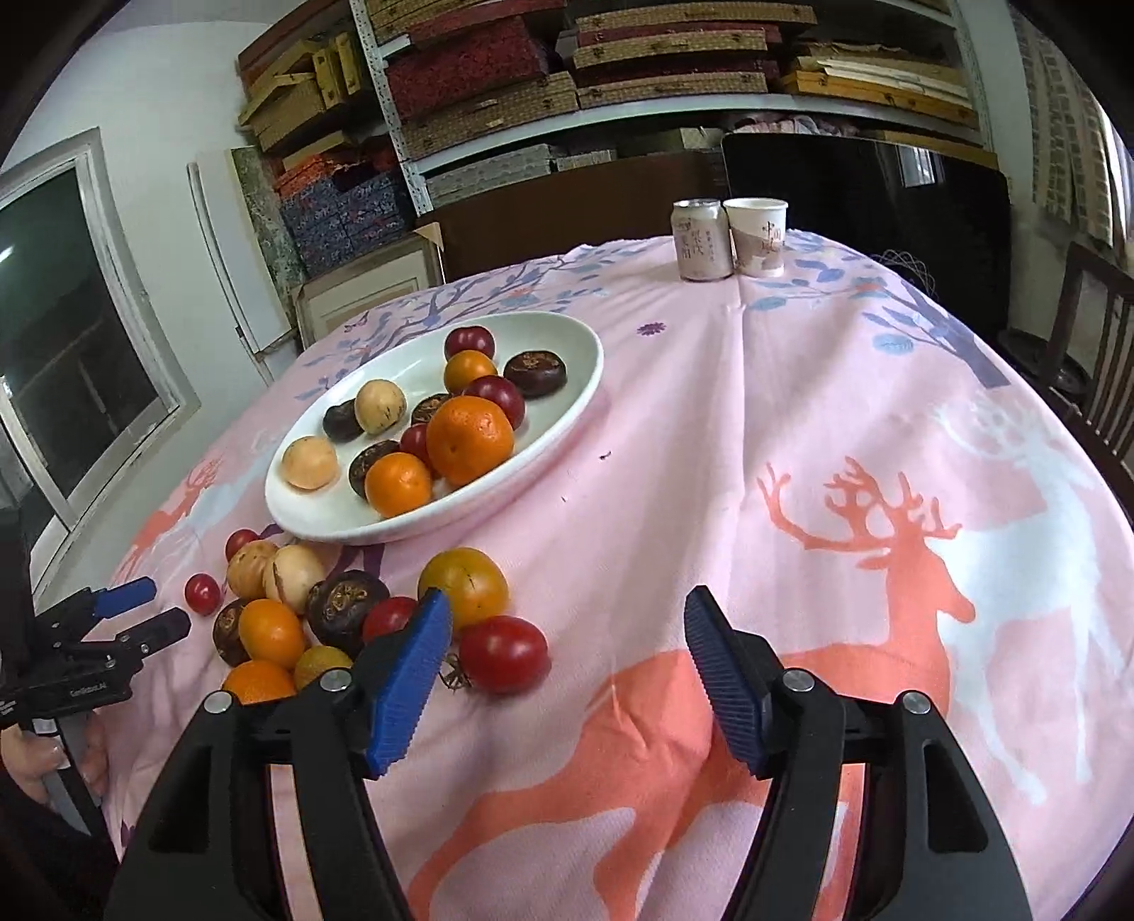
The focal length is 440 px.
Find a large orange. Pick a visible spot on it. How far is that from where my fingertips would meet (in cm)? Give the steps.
Where the fingertips would meet: at (573, 603), depth ≈ 12.9 cm
Large orange: at (470, 439), depth ≈ 21.0 cm
Forward = object depth − fingertip depth = 21.0 − 12.9 = 8.1 cm
Right of the fingertips ≈ -5.0 cm
Down from the fingertips ≈ -5.8 cm
Distance = √(forward² + right² + down²) = √(8.1² + (-5.0)² + (-5.8)²) = 11.1 cm
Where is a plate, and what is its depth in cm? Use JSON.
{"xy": [332, 513], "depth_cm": 24.9}
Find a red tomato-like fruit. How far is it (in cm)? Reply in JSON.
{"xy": [502, 654], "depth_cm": 13.8}
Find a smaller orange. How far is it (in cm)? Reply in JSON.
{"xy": [399, 484], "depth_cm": 21.3}
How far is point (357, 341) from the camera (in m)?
0.588
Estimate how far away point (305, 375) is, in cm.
52.8
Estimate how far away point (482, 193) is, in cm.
107.0
